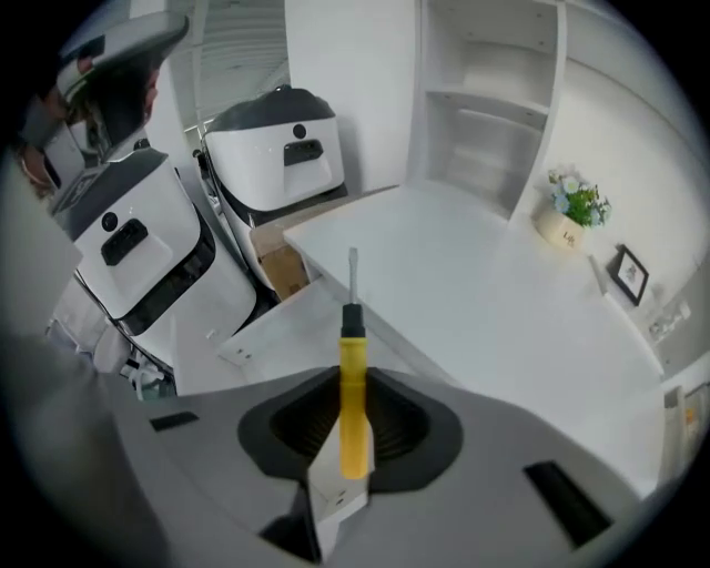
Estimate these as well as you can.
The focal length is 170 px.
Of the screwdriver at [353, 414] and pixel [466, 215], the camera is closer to the screwdriver at [353, 414].
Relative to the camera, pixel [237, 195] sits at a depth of 50.2 cm.
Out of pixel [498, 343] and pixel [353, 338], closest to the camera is pixel [353, 338].
